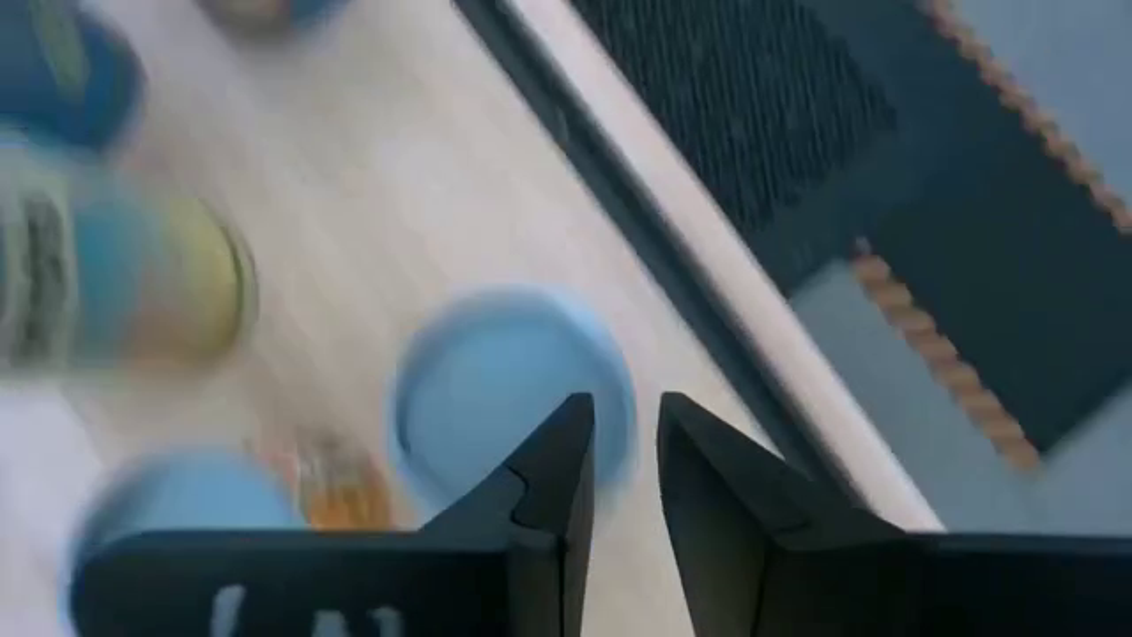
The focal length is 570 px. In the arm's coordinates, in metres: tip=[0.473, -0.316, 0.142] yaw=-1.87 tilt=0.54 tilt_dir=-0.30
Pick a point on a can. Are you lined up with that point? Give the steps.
Can: at (128, 273)
Spot straight below the gripper: (605, 424)
Offset right in the picture ≈ -0.127 m
Offset up in the picture ≈ 0.037 m
Picture right, in the arm's axes = (cos(yaw), sin(yaw)) = (cos(-1.87), sin(-1.87)) = (-0.295, -0.956)
Picture up, in the arm's axes = (-sin(yaw), cos(yaw)) = (0.956, -0.295)
Move = offset right × picture right + offset up × picture up = -0.127 × (-0.295, -0.956) + 0.037 × (0.956, -0.295) = (0.073, 0.110) m
Target = tip + move = (0.473, -0.316) + (0.073, 0.110) = (0.546, -0.206) m
Length of the move = √(0.073² + 0.110²) = 0.132 m
Lined up (within 0.02 m)? 0.132 ≥ 0.02, so no
